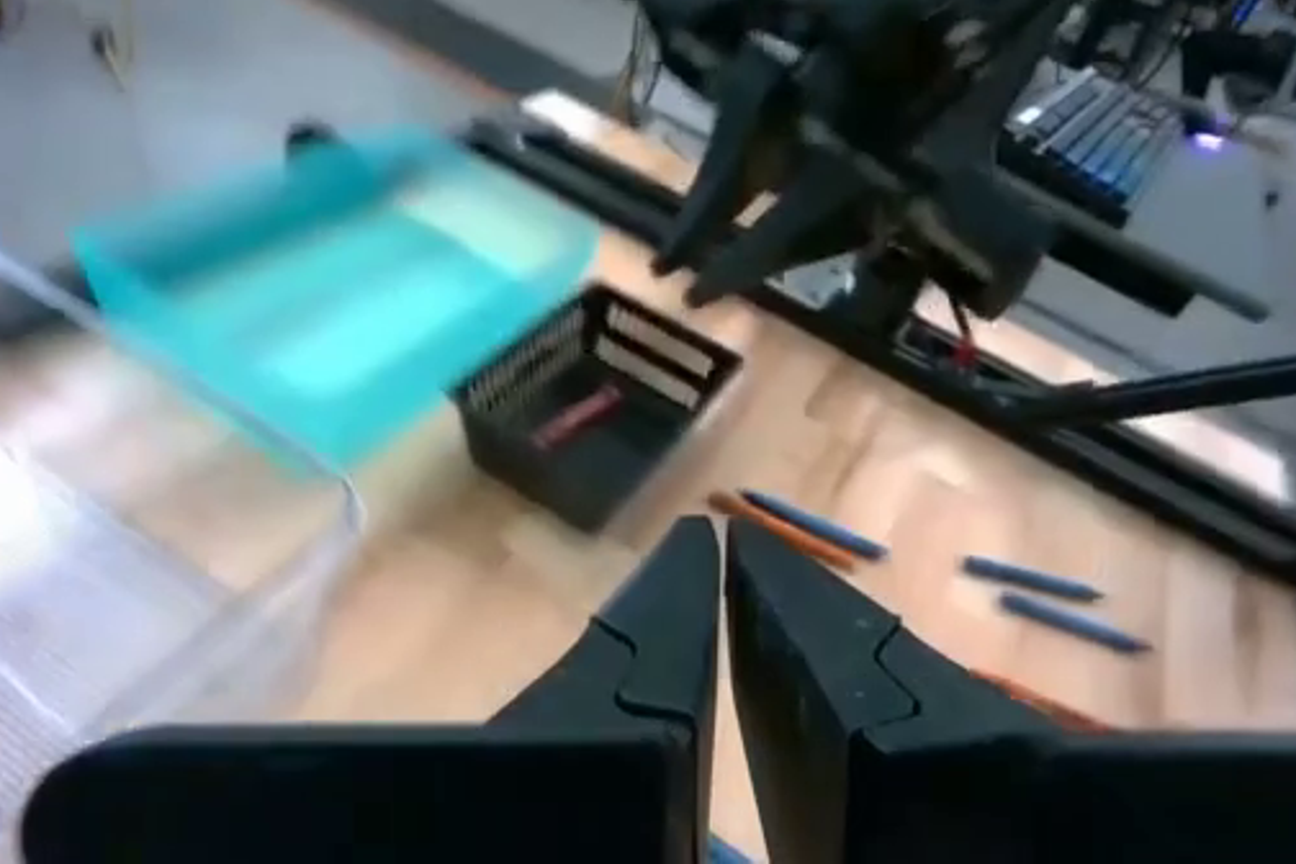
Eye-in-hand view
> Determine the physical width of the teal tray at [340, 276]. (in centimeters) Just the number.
26.6
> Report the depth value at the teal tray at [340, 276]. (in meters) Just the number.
0.556
